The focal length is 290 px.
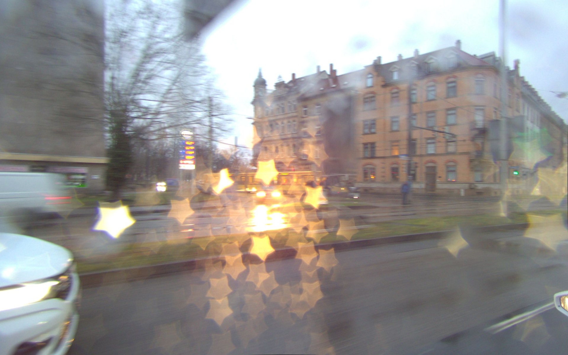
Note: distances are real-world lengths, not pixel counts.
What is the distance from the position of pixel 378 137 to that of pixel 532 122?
34.0 m

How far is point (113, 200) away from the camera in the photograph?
1891cm

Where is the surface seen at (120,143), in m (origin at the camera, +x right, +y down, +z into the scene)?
(-11.35, -2.39, 19.91)

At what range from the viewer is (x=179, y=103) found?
18.5 ft

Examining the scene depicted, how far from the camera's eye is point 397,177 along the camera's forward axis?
4097 centimetres

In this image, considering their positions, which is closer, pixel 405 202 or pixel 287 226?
pixel 287 226

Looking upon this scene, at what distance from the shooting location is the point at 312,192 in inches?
914

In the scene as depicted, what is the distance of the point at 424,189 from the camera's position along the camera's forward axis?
38784 mm

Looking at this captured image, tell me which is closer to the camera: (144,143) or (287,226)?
(287,226)

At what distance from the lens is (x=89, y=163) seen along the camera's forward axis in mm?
35269

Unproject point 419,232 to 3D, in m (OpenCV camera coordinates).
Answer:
(3.44, 1.32, 7.55)

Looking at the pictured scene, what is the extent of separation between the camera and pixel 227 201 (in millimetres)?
23289

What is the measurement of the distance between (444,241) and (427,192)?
33.0m

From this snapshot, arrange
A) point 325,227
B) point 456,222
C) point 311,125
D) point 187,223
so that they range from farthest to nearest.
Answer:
point 311,125
point 456,222
point 325,227
point 187,223

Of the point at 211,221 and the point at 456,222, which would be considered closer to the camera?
the point at 456,222

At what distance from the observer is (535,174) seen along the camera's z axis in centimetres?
5507

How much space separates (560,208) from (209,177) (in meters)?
29.2

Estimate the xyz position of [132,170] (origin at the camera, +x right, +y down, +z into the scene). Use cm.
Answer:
(-1359, -78, 2568)

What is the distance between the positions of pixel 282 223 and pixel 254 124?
51.4m

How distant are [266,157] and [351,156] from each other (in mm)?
49904

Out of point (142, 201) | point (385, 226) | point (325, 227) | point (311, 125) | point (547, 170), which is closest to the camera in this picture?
point (325, 227)

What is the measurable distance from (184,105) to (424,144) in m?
39.0

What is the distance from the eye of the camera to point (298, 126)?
52.0 metres
